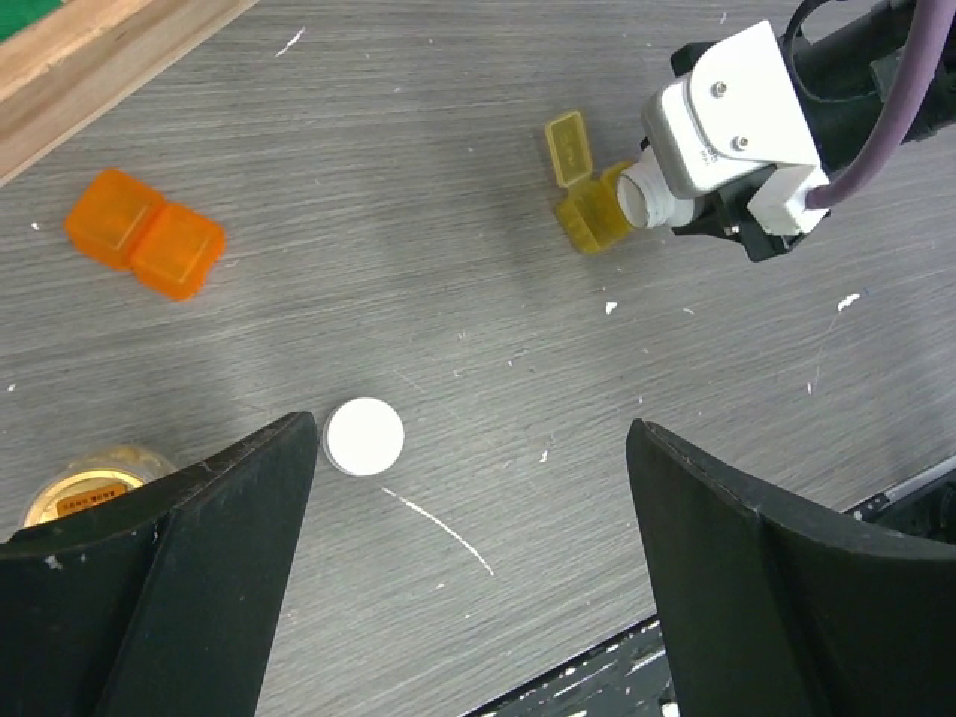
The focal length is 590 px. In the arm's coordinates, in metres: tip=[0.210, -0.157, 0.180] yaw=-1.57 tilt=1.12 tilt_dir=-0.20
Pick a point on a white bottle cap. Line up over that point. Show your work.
White bottle cap: at (363, 436)
Going straight down, the gripper lands at: (348, 451)
Error right in the picture ≈ 0.007 m
Error up in the picture ≈ 0.007 m
Picture right, in the arm's axes = (cos(yaw), sin(yaw)) = (cos(-1.57), sin(-1.57)) = (0.001, -1.000)
Picture up, in the arm's axes = (-sin(yaw), cos(yaw)) = (1.000, 0.001)
Move = error right × picture right + error up × picture up = 0.007 × (0.001, -1.000) + 0.007 × (1.000, 0.001) = (0.007, -0.007) m
Goal = tip + move = (0.210, -0.157) + (0.007, -0.007) = (0.217, -0.164) m
Distance to move = √(0.007² + (-0.007)²) = 0.010 m
Lined up to begin with (within 0.02 m)? 0.010 < 0.02, so yes
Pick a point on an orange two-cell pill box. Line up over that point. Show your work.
Orange two-cell pill box: at (124, 224)
Going straight down, the gripper lands at: (348, 451)
Error right in the picture ≈ -0.106 m
Error up in the picture ≈ 0.093 m
Picture right, in the arm's axes = (cos(yaw), sin(yaw)) = (cos(-1.57), sin(-1.57)) = (0.001, -1.000)
Picture up, in the arm's axes = (-sin(yaw), cos(yaw)) = (1.000, 0.001)
Move = error right × picture right + error up × picture up = -0.106 × (0.001, -1.000) + 0.093 × (1.000, 0.001) = (0.093, 0.106) m
Goal = tip + move = (0.210, -0.157) + (0.093, 0.106) = (0.303, -0.051) m
Distance to move = √(0.093² + 0.106²) = 0.141 m
Lined up to begin with (within 0.02 m)? 0.141 ≥ 0.02, so no
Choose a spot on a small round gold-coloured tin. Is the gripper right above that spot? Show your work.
Small round gold-coloured tin: at (114, 471)
Going straight down, the gripper lands at: (348, 451)
Error right in the picture ≈ -0.089 m
Error up in the picture ≈ -0.013 m
Picture right, in the arm's axes = (cos(yaw), sin(yaw)) = (cos(-1.57), sin(-1.57)) = (0.001, -1.000)
Picture up, in the arm's axes = (-sin(yaw), cos(yaw)) = (1.000, 0.001)
Move = error right × picture right + error up × picture up = -0.089 × (0.001, -1.000) + (-0.013) × (1.000, 0.001) = (-0.013, 0.089) m
Goal = tip + move = (0.210, -0.157) + (-0.013, 0.089) = (0.197, -0.068) m
Distance to move = √((-0.013)² + 0.089²) = 0.090 m
Lined up (within 0.02 m)? 0.090 ≥ 0.02, so no
